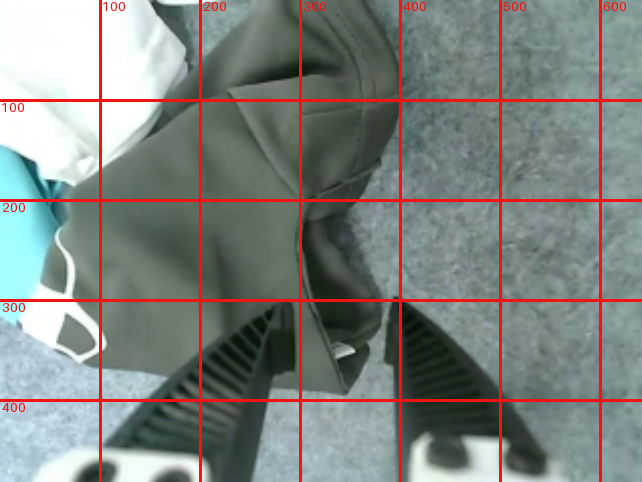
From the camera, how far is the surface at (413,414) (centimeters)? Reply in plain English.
Somewhere near 8.6 cm.
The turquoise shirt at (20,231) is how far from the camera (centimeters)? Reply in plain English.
Maybe 20.4 cm.
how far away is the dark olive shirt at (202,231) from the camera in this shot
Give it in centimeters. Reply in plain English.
Its depth is about 17.2 cm.
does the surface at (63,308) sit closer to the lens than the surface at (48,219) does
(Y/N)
Y
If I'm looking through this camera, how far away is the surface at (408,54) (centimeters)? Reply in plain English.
Depth: 21.3 cm.
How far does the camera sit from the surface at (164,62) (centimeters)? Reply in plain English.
The depth is 19.7 cm.
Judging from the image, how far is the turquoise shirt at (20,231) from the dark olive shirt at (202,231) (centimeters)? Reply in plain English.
It comes to 9.5 cm.
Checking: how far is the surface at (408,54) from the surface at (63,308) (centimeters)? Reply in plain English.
Close to 18.3 cm.
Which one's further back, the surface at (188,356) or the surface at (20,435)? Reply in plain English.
The surface at (20,435) is deeper.
